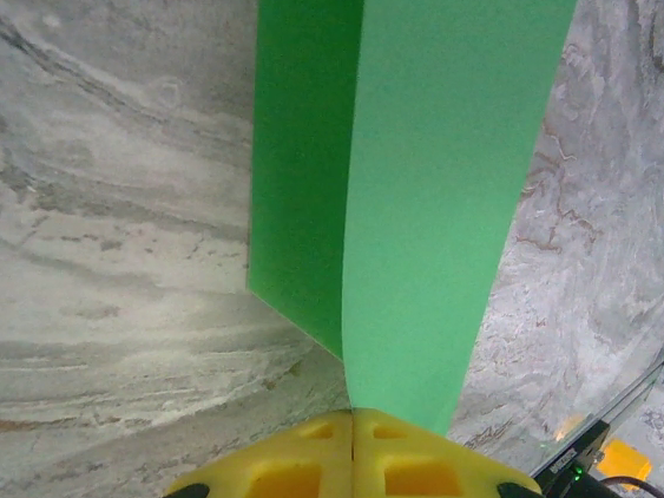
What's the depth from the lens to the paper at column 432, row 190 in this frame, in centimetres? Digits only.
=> 9.4
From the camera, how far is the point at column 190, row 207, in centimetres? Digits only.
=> 8.2
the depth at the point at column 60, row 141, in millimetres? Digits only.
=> 66
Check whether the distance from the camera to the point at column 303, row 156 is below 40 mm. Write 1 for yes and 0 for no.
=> 0
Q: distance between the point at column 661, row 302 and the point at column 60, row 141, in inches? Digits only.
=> 19.0
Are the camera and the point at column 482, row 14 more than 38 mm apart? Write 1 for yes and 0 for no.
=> 1
